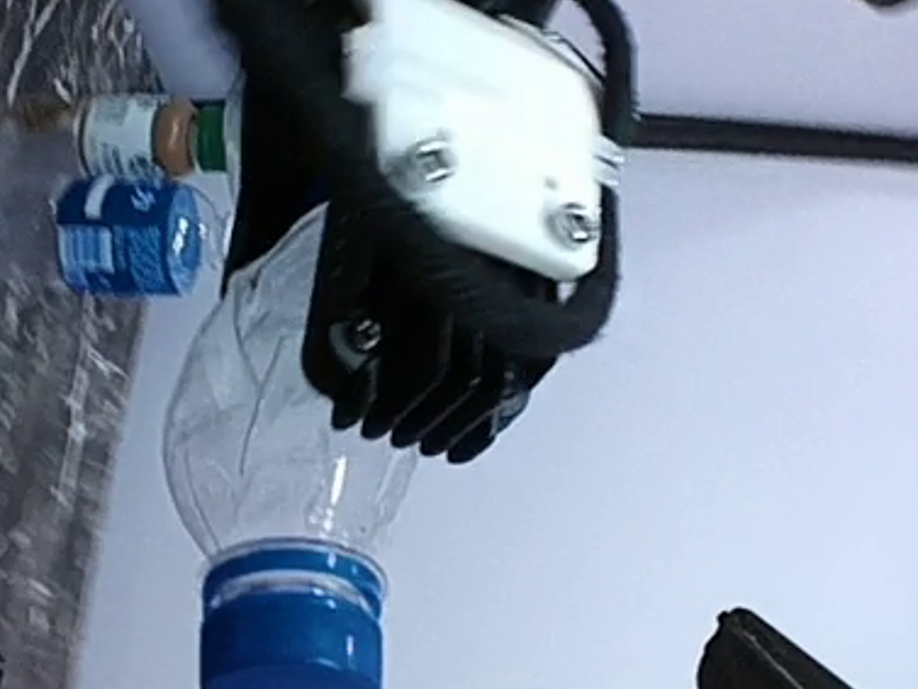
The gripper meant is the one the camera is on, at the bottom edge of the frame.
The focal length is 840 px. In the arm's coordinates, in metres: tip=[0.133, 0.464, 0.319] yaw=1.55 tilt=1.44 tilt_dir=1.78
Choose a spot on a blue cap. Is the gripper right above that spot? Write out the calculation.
Blue cap: at (290, 641)
Going straight down, the gripper lands: left of the picture
Gap right in the picture ~ 0.017 m
Gap up in the picture ~ -0.012 m
Picture right, in the arm's axes = (cos(yaw), sin(yaw)) = (cos(1.55), sin(1.55)) = (0.021, 1.000)
Picture up, in the arm's axes = (-sin(yaw), cos(yaw)) = (-1.000, 0.021)
Move = gap right * picture right + gap up * picture up = 0.017 * (0.021, 1.000) + (-0.012) * (-1.000, 0.021) = (0.012, 0.017) m
Goal = tip + move = (0.133, 0.464) + (0.012, 0.017) = (0.145, 0.481) m
Distance to move = sqrt(0.012**2 + 0.017**2) = 0.021 m
Lined up (within 0.02 m)? 0.021 >= 0.02, so no
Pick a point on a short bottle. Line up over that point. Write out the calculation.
Short bottle: at (130, 130)
Going straight down, the gripper lands: left of the picture
Gap right in the picture ~ 0.383 m
Gap up in the picture ~ 0.033 m
Picture right, in the arm's axes = (cos(yaw), sin(yaw)) = (cos(1.55), sin(1.55)) = (0.021, 1.000)
Picture up, in the arm's axes = (-sin(yaw), cos(yaw)) = (-1.000, 0.021)
Move = gap right * picture right + gap up * picture up = 0.383 * (0.021, 1.000) + 0.033 * (-1.000, 0.021) = (-0.025, 0.384) m
Goal = tip + move = (0.133, 0.464) + (-0.025, 0.384) = (0.108, 0.848) m
Distance to move = sqrt((-0.025)**2 + 0.384**2) = 0.385 m
Lined up to begin with (within 0.02 m)? 0.385 >= 0.02, so no
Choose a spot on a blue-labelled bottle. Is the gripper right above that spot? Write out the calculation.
Blue-labelled bottle: at (130, 237)
Going straight down, the gripper lands: left of the picture
Gap right in the picture ~ 0.315 m
Gap up in the picture ~ -0.016 m
Picture right, in the arm's axes = (cos(yaw), sin(yaw)) = (cos(1.55), sin(1.55)) = (0.021, 1.000)
Picture up, in the arm's axes = (-sin(yaw), cos(yaw)) = (-1.000, 0.021)
Move = gap right * picture right + gap up * picture up = 0.315 * (0.021, 1.000) + (-0.016) * (-1.000, 0.021) = (0.023, 0.315) m
Goal = tip + move = (0.133, 0.464) + (0.023, 0.315) = (0.156, 0.779) m
Distance to move = sqrt(0.023**2 + 0.315**2) = 0.316 m
Lined up (within 0.02 m)? 0.316 >= 0.02, so no
